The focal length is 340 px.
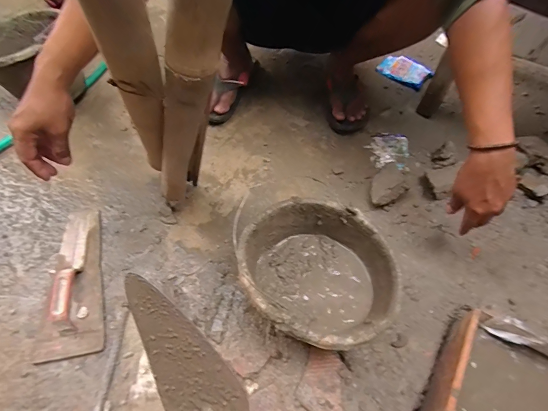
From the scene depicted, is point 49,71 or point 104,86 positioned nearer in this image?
point 49,71

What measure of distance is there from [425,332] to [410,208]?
0.880 ft

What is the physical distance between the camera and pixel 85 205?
0.710 metres

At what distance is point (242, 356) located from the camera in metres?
0.553

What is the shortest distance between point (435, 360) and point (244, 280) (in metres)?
0.388

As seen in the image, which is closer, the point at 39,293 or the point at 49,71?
the point at 49,71

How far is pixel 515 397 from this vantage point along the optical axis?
1.730 ft

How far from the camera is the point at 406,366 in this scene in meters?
0.562

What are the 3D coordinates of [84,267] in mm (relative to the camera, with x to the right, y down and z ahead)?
(-357, 116, 632)

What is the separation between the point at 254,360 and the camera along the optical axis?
0.550 meters

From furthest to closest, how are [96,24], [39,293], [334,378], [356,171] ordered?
[356,171] → [39,293] → [334,378] → [96,24]

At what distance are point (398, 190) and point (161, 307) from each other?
23.32 inches

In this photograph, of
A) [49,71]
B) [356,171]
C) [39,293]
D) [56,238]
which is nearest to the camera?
[49,71]

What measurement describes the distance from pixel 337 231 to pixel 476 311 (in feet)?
0.863

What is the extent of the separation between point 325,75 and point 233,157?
391 mm

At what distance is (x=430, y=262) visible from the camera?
26.71 inches

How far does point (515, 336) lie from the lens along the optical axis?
544 mm

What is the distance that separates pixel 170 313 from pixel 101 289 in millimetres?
398

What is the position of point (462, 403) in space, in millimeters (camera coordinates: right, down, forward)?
(291, 307, 519)

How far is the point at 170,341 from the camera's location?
29.1 cm

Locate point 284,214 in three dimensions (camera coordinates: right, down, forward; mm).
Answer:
(17, 15, 561)

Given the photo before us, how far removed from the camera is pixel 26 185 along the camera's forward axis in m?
0.730
